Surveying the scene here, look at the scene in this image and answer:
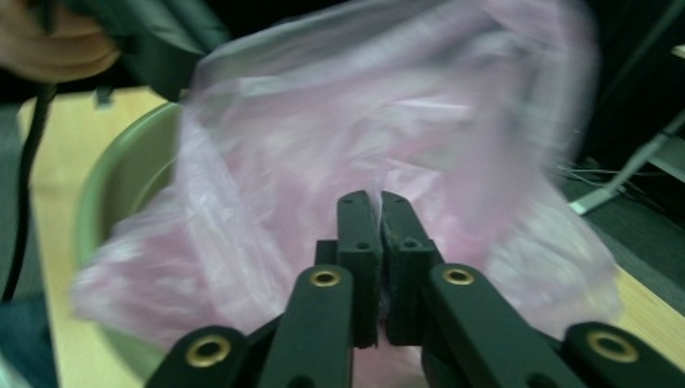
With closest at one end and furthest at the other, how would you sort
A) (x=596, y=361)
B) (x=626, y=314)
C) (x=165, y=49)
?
(x=596, y=361) < (x=165, y=49) < (x=626, y=314)

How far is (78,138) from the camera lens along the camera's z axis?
17.34 inches

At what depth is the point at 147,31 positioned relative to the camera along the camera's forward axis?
0.406 feet

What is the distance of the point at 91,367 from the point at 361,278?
0.985ft

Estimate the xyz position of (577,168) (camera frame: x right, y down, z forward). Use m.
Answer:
(1.287, -0.143, 1.893)

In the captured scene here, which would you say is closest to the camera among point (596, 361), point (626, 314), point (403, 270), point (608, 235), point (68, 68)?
point (596, 361)

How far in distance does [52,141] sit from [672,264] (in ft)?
6.924

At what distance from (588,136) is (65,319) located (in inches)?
89.61

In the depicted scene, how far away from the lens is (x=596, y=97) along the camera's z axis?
187.6 centimetres

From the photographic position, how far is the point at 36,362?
12.09 inches

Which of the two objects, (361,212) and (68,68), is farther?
(68,68)

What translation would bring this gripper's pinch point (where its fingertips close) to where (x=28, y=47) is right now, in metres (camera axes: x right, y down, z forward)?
(-0.158, -0.079, 0.054)

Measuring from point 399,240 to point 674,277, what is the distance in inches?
77.19

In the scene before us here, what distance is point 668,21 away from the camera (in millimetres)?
1559

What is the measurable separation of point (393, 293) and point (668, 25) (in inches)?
86.99

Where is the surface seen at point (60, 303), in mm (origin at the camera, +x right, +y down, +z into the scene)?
(-241, 93, 299)

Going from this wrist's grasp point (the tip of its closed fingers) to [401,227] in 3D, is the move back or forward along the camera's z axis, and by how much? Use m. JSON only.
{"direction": "back", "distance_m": 0.024}

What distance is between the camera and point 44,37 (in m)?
0.165

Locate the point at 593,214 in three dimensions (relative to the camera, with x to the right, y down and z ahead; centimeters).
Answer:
(119.5, 9.0, 164.5)

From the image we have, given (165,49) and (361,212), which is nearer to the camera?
(361,212)

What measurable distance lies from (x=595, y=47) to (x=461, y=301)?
2259 millimetres

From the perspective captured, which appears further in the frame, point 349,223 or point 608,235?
point 608,235

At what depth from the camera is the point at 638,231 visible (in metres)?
1.610

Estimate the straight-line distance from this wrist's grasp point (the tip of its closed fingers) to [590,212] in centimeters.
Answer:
193.2

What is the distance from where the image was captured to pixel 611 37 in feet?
5.637

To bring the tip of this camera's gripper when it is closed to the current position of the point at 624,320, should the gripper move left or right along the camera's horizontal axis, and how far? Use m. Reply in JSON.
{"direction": "right", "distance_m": 0.326}

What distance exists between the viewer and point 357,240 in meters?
0.082
